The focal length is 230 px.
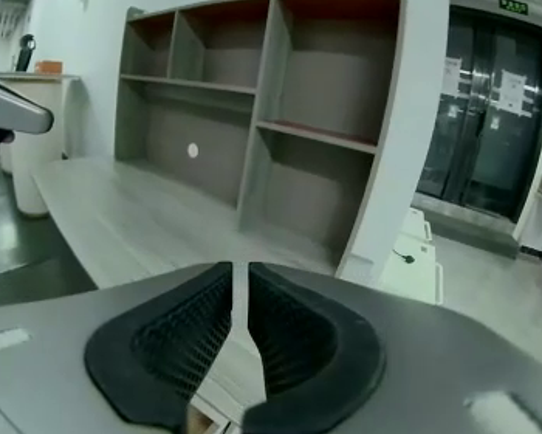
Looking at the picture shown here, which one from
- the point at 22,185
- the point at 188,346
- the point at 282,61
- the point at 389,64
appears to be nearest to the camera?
the point at 188,346

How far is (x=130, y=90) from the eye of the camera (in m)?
0.681

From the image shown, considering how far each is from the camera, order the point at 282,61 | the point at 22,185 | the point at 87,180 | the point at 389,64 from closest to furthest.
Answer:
the point at 389,64, the point at 282,61, the point at 87,180, the point at 22,185

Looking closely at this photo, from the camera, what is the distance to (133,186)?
64.0cm

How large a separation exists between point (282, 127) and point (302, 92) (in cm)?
15.1

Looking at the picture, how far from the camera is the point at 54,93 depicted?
70.9 cm

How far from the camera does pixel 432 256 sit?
1.016 m

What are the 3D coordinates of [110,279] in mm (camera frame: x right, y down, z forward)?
(-258, 118, 344)

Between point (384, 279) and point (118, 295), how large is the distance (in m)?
0.896

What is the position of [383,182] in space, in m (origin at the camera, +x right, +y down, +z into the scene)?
(0.252, -0.068, 0.505)

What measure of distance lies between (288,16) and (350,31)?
147 millimetres

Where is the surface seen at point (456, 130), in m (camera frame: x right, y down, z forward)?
(2.341, -0.904, 2.423)

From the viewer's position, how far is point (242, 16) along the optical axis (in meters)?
0.459

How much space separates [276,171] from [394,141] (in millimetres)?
294

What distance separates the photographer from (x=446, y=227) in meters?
2.573

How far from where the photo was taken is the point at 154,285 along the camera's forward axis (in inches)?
3.42

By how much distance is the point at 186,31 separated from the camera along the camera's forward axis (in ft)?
1.588

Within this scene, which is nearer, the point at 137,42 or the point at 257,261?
the point at 257,261

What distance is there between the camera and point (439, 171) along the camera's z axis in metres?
2.697

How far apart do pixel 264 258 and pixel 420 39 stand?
56.8 cm

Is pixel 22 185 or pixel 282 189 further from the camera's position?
pixel 22 185

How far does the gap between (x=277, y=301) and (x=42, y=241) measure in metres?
1.292
